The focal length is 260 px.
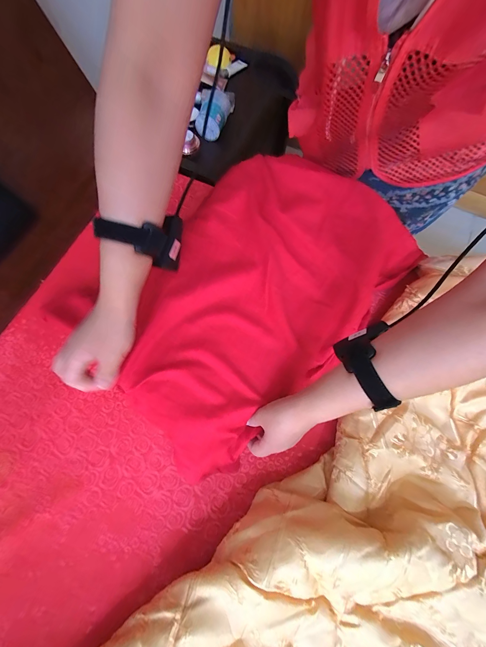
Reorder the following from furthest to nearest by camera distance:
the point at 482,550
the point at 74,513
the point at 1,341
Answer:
the point at 1,341
the point at 74,513
the point at 482,550

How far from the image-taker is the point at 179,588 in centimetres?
33.4

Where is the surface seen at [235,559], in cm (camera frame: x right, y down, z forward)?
(-0.9, 29.6, 32.4)

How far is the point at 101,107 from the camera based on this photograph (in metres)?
0.23

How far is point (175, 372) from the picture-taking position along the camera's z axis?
1.191ft

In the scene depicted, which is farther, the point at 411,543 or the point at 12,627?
the point at 12,627

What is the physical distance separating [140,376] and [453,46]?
1.516 feet

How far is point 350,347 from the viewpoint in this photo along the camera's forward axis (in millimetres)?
318

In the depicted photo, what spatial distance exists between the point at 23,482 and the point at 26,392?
0.454ft

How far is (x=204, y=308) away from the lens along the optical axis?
388 millimetres

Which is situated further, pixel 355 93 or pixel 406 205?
pixel 406 205

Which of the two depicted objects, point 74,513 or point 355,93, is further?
point 74,513

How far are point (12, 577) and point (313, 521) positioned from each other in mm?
438

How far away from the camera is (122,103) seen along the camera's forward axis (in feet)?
0.73

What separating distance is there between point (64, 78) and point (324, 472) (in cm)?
78.7

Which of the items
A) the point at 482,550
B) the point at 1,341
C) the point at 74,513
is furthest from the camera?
the point at 1,341

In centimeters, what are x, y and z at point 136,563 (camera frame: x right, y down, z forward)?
(-15.8, 35.8, 38.4)

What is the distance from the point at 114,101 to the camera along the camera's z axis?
0.732ft

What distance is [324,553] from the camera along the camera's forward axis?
306 millimetres

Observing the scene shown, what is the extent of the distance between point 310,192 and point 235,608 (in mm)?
594

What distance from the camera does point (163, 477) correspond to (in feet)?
1.36

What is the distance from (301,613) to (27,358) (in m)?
0.56

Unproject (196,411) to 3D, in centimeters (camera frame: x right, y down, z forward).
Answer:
(-6.4, 12.1, 35.5)
